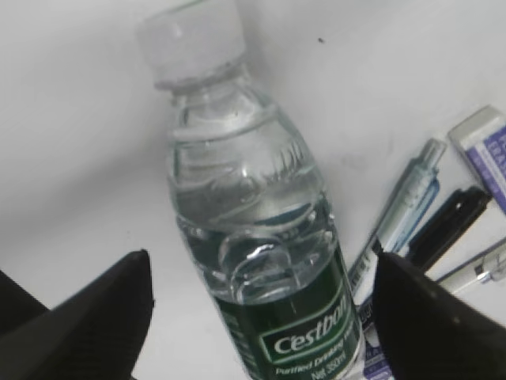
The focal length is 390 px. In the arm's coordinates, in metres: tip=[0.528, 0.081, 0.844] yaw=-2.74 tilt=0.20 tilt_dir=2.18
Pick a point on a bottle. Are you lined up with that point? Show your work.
Bottle: pixel (255, 218)
Spot straight below the gripper: (259, 258)
Offset right in the image ~ -0.001 m
Offset up in the image ~ 0.015 m
Image right, in the arm's axes = (cos(yaw), sin(yaw)) = (cos(-2.74), sin(-2.74)) = (-0.920, -0.391)
Image up, in the arm's axes = (-sin(yaw), cos(yaw)) = (0.391, -0.920)
Move = offset right * image right + offset up * image up = -0.001 * (-0.920, -0.391) + 0.015 * (0.391, -0.920) = (0.007, -0.013) m
New position = tip + move = (0.528, 0.081) + (0.007, -0.013) = (0.535, 0.068) m
Length of the move = sqrt(0.007**2 + (-0.013)**2) = 0.015 m
Lined up (within 0.02 m)? 0.015 < 0.02, so yes
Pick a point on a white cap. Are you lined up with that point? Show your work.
White cap: pixel (192, 39)
Spot straight below the gripper: (259, 258)
Offset right in the image ~ -0.024 m
Offset up in the image ~ 0.059 m
Image right, in the arm's axes = (cos(yaw), sin(yaw)) = (cos(-2.74), sin(-2.74)) = (-0.920, -0.391)
Image up, in the arm's axes = (-sin(yaw), cos(yaw)) = (0.391, -0.920)
Move = offset right * image right + offset up * image up = -0.024 * (-0.920, -0.391) + 0.059 * (0.391, -0.920) = (0.045, -0.045) m
New position = tip + move = (0.528, 0.081) + (0.045, -0.045) = (0.573, 0.036) m
Length of the move = sqrt(0.045**2 + (-0.045)**2) = 0.064 m
Lined up (within 0.02 m)? 0.064 >= 0.02, so no
